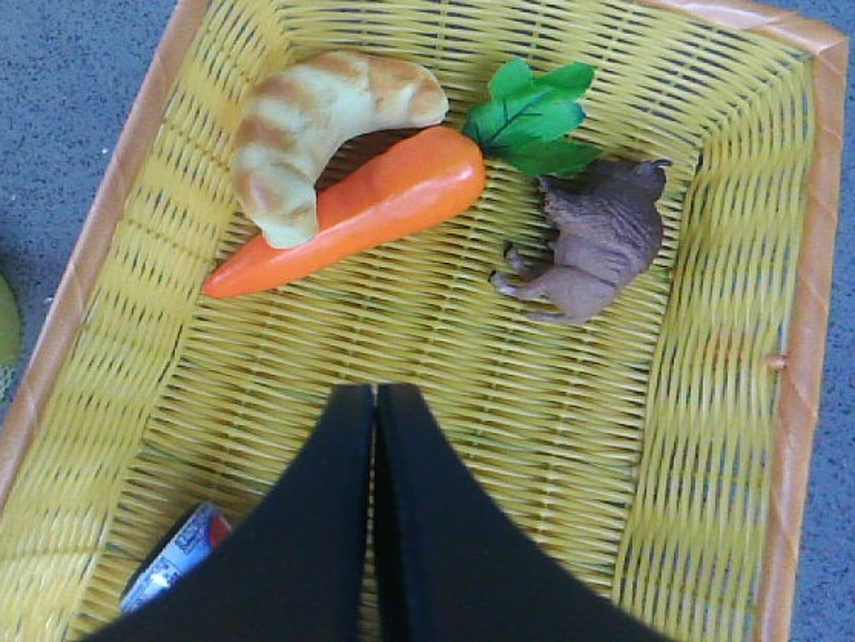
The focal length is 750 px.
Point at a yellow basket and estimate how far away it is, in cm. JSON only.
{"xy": [640, 435], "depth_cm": 34.4}
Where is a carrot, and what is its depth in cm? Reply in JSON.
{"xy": [429, 177], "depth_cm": 33.5}
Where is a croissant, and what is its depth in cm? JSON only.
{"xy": [333, 97], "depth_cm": 34.0}
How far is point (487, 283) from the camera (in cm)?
36.2
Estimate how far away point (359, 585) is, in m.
0.076
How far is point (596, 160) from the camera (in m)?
0.365
